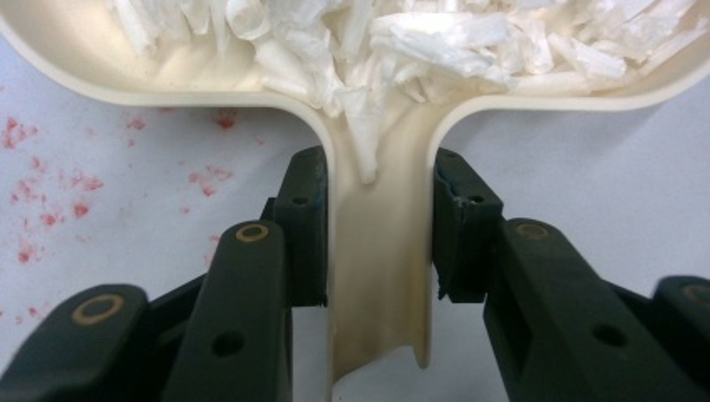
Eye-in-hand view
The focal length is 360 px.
Q: Based on this photo, what's the distance between the surface at (x=340, y=247) and the surface at (x=406, y=151) (mm)?
A: ~31 millimeters
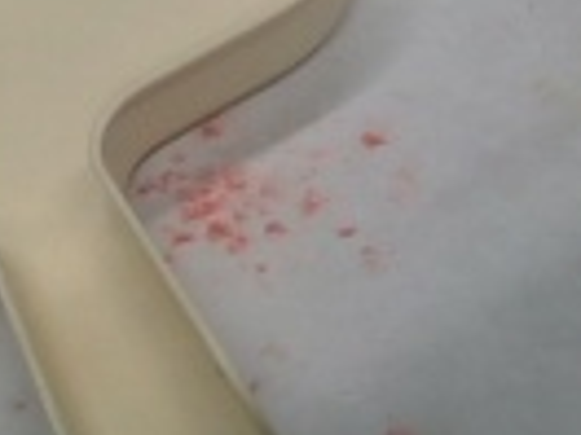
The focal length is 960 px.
Q: Based on this photo, what's the distance between the surface at (x=165, y=314) and the surface at (x=363, y=6) (mm)?
A: ~81 millimeters
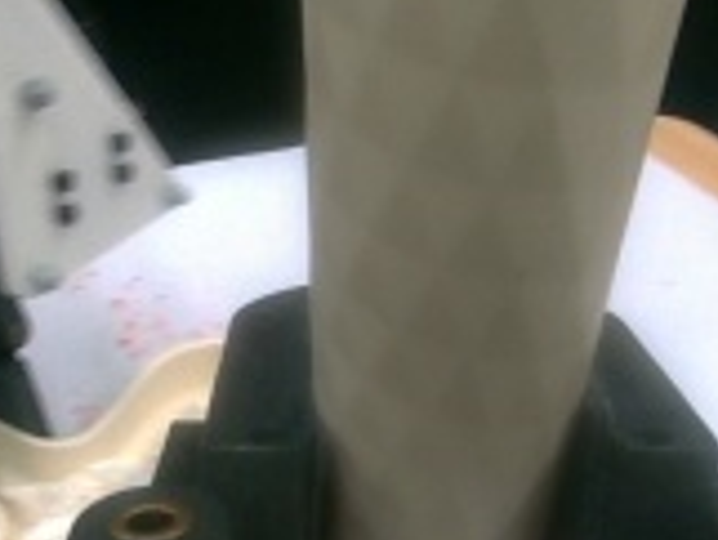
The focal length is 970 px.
Q: Based on this photo, what's the distance between the surface at (x=394, y=381) and the surface at (x=622, y=122) (mm)?
A: ~26 millimeters
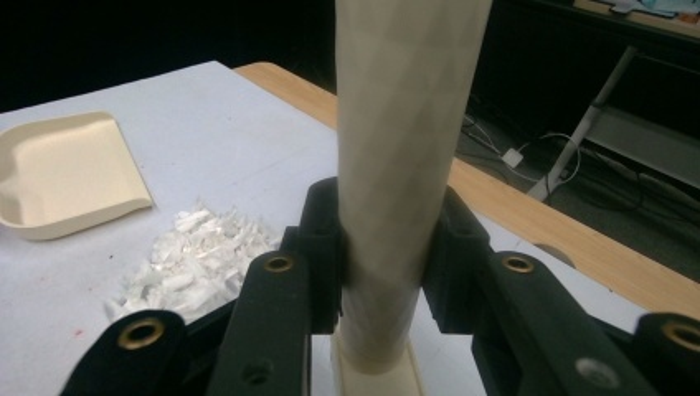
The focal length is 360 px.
Q: Based on this photo, what's the distance between the surface at (x=317, y=276) and the surface at (x=236, y=177) (mm)?
A: ~309 millimeters
